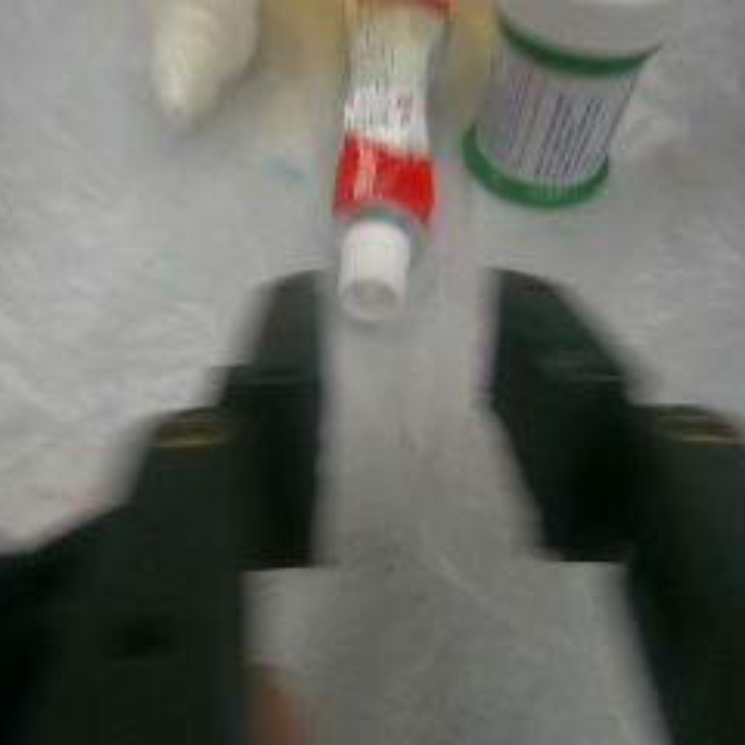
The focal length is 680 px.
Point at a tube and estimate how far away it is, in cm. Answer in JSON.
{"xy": [383, 197], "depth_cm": 16.0}
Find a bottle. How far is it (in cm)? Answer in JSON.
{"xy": [578, 45], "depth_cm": 15.4}
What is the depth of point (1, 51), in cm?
20.6
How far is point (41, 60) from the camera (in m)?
0.20
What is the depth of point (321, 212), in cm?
17.7
